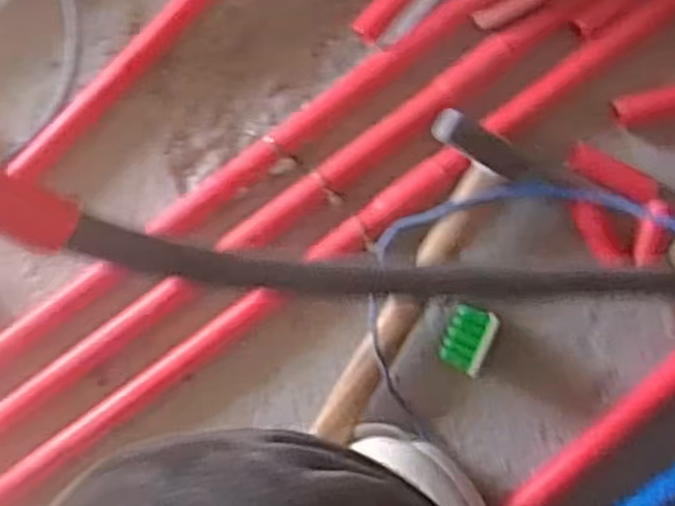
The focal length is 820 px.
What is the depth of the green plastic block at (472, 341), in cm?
56.2
